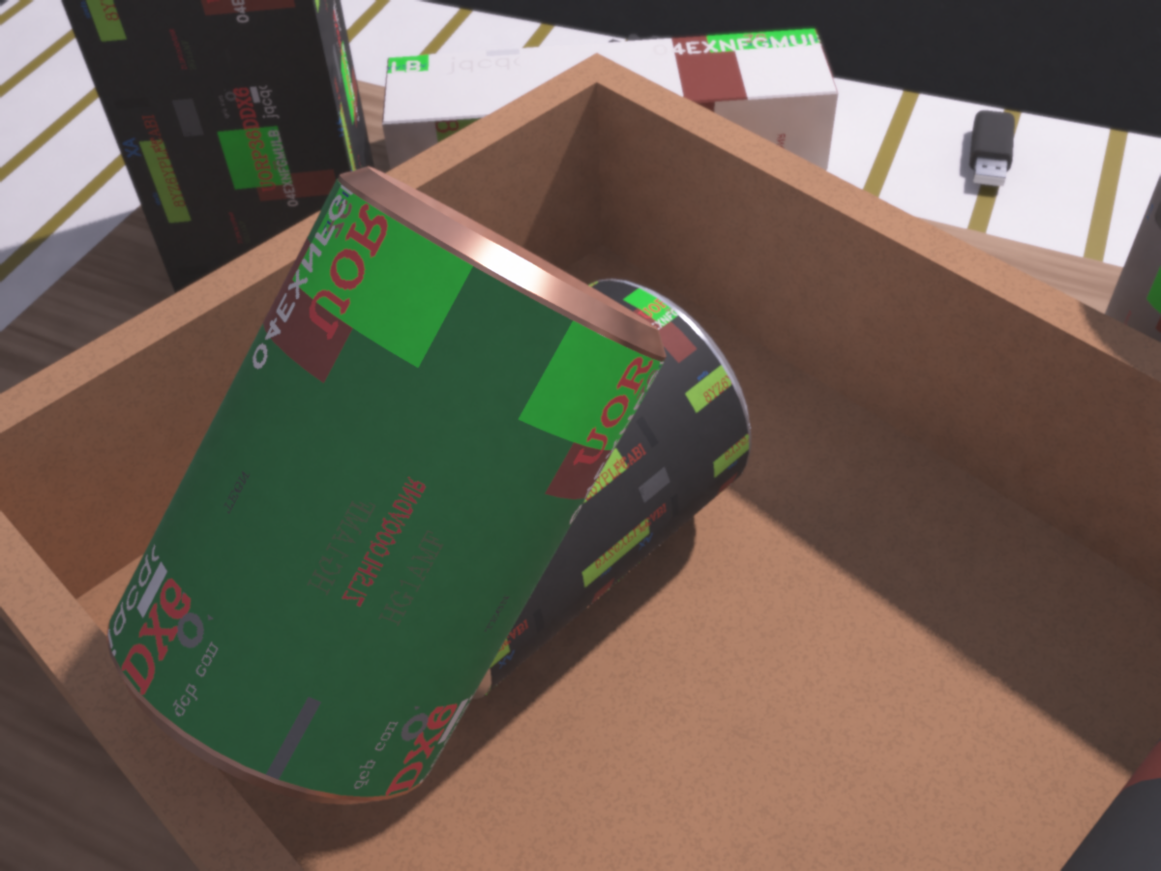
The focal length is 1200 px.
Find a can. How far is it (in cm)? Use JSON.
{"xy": [375, 497], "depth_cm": 21.1}
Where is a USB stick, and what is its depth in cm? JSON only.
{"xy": [992, 146], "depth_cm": 48.7}
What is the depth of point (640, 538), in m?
0.32
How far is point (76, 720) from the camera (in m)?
0.34
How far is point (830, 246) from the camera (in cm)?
37.3
